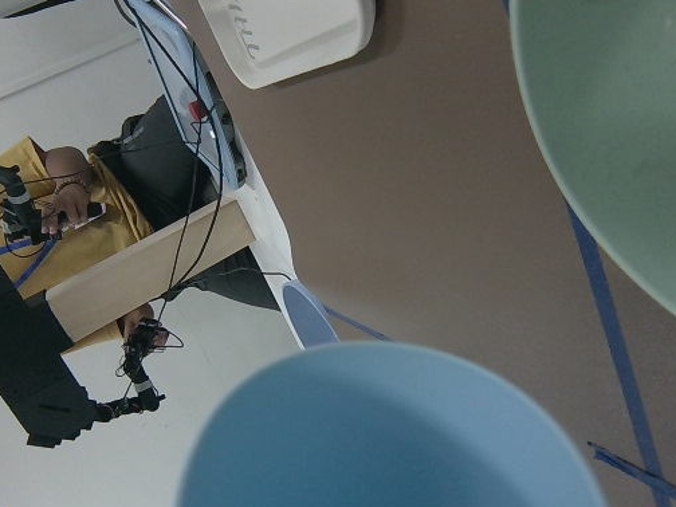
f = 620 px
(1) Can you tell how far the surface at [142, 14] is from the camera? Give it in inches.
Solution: Roughly 37 in from the viewpoint.
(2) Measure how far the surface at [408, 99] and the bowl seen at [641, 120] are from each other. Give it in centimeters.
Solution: Straight line: 17 cm.
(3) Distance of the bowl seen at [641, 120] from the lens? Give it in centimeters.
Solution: Its depth is about 17 cm.
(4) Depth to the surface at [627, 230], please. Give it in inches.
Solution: 7 in from the camera.
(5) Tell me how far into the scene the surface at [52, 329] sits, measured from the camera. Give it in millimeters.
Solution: Somewhere near 1104 mm.
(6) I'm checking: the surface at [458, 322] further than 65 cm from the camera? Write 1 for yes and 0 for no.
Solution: 0
